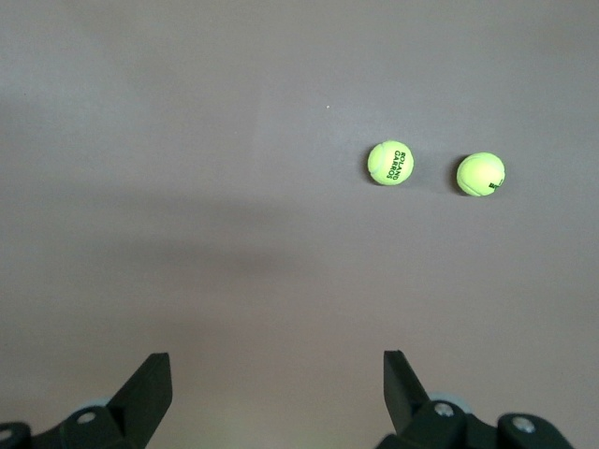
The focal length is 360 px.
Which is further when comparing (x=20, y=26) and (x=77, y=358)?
(x=77, y=358)

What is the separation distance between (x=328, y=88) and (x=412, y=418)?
1.786ft

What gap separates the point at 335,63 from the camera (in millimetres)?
573

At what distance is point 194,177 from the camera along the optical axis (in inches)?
23.77

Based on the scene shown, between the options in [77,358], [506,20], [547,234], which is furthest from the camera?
[77,358]

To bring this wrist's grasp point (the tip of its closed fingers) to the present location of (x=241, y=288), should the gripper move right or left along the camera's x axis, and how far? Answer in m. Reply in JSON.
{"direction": "left", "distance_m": 0.095}

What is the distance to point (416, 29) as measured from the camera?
562 mm

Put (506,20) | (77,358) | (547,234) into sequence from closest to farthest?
1. (506,20)
2. (547,234)
3. (77,358)

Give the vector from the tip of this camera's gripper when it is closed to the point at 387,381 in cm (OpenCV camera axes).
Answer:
(4.4, 0.1, -2.3)

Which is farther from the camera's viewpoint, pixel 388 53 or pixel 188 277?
pixel 188 277

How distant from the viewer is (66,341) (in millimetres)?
656

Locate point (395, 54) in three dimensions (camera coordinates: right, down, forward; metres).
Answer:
(0.148, -0.271, 0.569)

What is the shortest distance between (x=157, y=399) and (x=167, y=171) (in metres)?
0.52

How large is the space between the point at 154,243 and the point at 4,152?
29.1 cm

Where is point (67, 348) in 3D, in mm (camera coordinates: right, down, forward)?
(-429, 225, 658)

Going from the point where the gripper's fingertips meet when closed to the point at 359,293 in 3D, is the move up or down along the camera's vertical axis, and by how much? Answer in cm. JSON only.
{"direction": "down", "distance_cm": 5.7}

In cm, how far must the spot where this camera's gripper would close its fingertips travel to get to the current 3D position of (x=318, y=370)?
53.4

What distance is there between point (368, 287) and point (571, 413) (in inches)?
17.68

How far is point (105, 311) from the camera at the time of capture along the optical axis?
64.5 cm

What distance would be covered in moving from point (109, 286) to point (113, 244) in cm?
7.8

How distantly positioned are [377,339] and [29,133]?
2.260ft

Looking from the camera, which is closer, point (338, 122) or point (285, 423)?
point (338, 122)

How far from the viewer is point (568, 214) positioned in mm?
603

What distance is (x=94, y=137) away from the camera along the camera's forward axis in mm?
595

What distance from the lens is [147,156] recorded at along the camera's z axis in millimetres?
599

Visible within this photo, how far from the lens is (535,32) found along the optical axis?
55.9 centimetres

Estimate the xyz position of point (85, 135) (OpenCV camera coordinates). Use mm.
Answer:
(-358, -151, 595)
